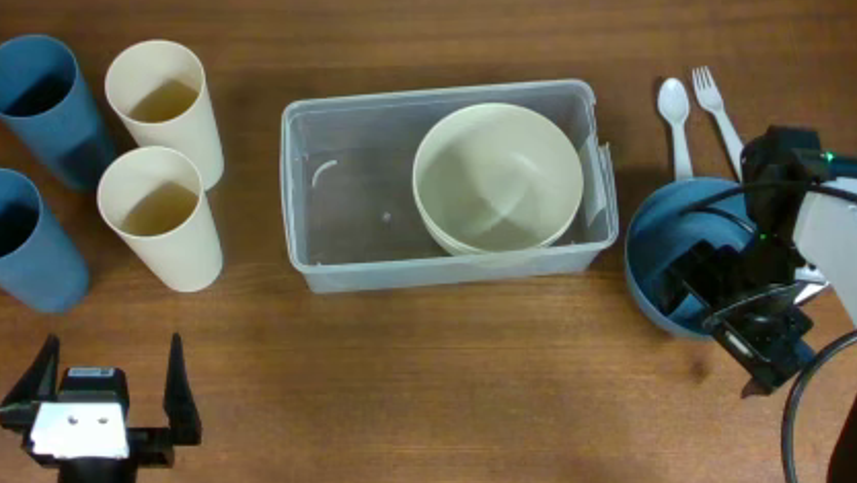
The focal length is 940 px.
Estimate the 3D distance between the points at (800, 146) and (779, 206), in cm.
10.2
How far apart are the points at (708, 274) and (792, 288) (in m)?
0.09
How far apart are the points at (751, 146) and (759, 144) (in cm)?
0.8
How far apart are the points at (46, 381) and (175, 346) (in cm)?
10.9
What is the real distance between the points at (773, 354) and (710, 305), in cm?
6.4
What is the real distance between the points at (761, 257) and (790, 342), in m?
0.10
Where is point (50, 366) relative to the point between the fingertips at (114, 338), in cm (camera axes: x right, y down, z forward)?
-4.9, 2.2, -0.8
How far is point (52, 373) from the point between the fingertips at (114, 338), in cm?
5.5
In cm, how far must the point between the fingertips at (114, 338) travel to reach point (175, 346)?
5.5
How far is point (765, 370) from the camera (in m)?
0.80
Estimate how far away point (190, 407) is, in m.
0.71
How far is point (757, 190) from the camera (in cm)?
69.8
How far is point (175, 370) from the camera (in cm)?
73.1
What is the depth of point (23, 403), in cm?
70.1
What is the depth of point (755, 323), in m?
0.79
